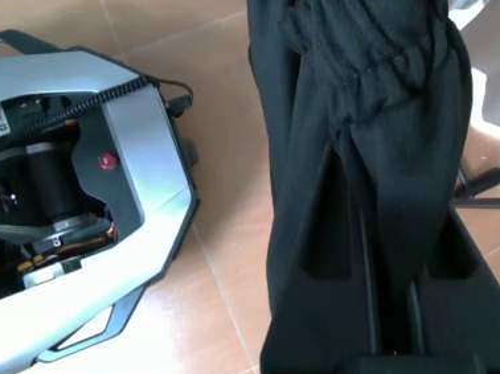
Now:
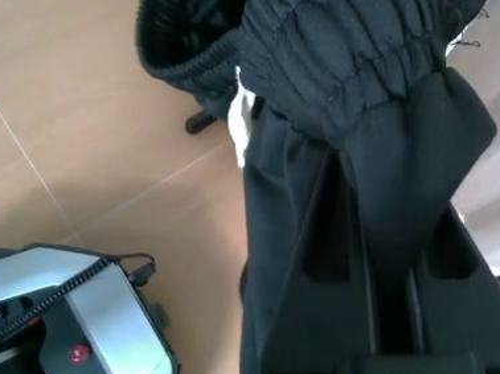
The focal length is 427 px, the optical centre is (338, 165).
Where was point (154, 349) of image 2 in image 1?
[177, 178]
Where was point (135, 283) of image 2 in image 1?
[171, 112]
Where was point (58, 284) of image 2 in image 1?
[97, 92]
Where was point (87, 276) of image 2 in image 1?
[125, 91]
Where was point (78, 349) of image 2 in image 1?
[107, 158]
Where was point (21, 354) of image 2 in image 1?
[56, 150]
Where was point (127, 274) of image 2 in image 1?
[164, 100]
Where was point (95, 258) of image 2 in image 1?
[135, 75]
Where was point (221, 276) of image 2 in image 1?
[253, 134]
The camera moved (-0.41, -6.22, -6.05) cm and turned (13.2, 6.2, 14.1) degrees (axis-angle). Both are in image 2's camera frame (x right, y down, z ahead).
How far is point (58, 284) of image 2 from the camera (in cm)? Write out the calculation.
In image 1: (97, 92)
Lens distortion: small
With the camera's turn undone = (97, 92) rotated by (-13.2, -6.2, -14.1) degrees = (32, 260)
Disparity in x = 32 - 58 = -26 px
Pixels from centre = 32 - 338 = -306 px
Depth = (focal length * move right - pixels from centre * move ahead) / disparity = (427 * (-0.41) - (-306) * (-6.05)) / (-26) = (-175.07 - 1851.3) / (-26) = -2026.37 / (-26) = 77.9 cm
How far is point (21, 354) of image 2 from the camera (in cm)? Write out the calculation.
In image 1: (56, 150)
Lens distortion: too large to triangulate
Depth ~ 75.6 cm
